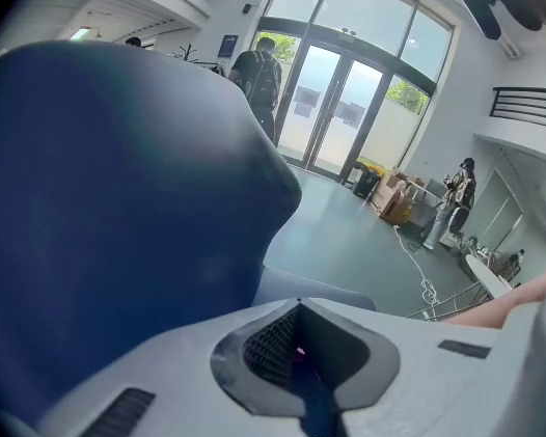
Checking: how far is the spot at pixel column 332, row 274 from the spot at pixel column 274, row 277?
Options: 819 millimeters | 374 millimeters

819 millimeters

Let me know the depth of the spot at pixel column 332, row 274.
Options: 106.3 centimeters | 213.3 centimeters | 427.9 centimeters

106.3 centimeters

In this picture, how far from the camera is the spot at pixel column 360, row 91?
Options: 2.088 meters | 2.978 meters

2.088 meters

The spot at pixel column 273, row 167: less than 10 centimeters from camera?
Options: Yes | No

No

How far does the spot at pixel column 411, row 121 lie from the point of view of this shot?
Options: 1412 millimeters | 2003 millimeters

2003 millimeters

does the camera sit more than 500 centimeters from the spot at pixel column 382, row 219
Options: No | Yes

No

